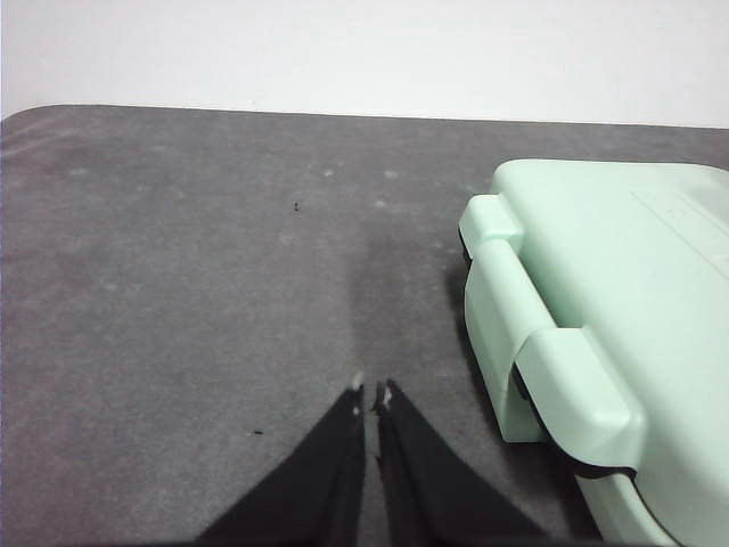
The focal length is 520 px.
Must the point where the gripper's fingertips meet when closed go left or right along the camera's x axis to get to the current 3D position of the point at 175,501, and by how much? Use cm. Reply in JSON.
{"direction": "left", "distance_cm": 8.4}

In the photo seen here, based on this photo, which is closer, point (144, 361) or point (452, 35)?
point (144, 361)

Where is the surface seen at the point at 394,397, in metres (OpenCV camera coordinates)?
(0.004, 0.026, 0.107)

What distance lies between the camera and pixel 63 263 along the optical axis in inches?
14.08

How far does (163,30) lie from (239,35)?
0.087 metres

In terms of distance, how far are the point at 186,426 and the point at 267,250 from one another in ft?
0.549

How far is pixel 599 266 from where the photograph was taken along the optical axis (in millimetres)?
233

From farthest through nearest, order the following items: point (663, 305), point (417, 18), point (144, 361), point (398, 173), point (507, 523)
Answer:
point (417, 18) → point (398, 173) → point (144, 361) → point (663, 305) → point (507, 523)

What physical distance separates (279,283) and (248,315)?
0.039 meters

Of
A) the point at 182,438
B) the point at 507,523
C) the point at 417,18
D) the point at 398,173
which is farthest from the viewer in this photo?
the point at 417,18

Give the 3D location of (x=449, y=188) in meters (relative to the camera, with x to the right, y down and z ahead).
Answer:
(0.075, -0.084, 0.505)

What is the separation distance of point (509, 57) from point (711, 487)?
61.8 cm

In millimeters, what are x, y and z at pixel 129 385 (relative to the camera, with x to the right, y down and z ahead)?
(-127, 58, 270)

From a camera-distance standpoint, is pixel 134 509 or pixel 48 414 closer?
pixel 134 509

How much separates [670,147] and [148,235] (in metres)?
0.611

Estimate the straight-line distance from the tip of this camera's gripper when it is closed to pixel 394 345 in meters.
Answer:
0.186

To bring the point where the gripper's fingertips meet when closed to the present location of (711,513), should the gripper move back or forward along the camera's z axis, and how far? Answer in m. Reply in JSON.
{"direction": "forward", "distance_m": 0.025}

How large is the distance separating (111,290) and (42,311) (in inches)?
1.56

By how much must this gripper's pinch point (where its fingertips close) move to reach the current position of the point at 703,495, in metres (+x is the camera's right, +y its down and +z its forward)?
(0.095, 0.034, 0.027)

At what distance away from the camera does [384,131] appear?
0.640 meters

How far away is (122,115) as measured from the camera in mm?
628

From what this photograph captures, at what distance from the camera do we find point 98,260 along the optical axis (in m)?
0.364

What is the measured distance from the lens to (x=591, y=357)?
19.4 centimetres

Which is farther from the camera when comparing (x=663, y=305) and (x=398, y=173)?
(x=398, y=173)

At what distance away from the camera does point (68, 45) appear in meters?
0.609

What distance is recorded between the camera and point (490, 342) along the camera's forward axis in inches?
9.87

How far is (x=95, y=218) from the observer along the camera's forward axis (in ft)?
1.353
